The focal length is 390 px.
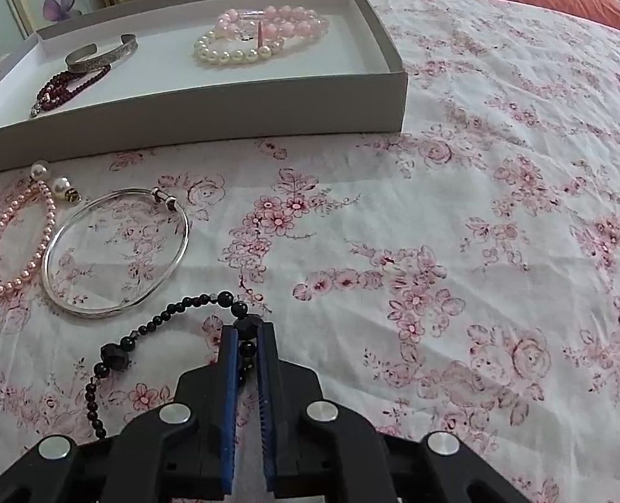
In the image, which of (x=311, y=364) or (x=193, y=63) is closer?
(x=311, y=364)

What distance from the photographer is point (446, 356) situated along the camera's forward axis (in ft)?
0.409

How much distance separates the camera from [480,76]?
23.3 centimetres

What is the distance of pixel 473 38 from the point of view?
270 mm

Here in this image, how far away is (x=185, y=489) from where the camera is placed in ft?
0.205

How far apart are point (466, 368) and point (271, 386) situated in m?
0.072

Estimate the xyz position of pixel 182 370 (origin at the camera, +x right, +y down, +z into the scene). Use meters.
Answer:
(-0.043, 0.041, 0.124)

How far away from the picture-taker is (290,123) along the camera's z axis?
186 millimetres

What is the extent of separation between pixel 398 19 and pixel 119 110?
25.4 cm

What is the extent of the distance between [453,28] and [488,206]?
210 millimetres

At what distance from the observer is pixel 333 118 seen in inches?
7.25

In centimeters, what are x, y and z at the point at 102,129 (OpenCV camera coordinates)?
(-10.8, -6.5, 17.8)

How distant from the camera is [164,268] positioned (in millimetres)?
149

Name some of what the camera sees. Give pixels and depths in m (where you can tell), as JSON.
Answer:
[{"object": "grey tray", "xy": [185, 116], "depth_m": 0.177}, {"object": "black bead bracelet", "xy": [173, 312]}, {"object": "pink pearl bracelet", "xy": [21, 246]}, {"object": "thin silver bangle", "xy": [116, 258]}]

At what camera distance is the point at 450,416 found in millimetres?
113

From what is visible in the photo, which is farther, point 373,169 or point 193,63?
point 193,63

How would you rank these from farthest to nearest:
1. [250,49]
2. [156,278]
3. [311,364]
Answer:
[250,49], [156,278], [311,364]
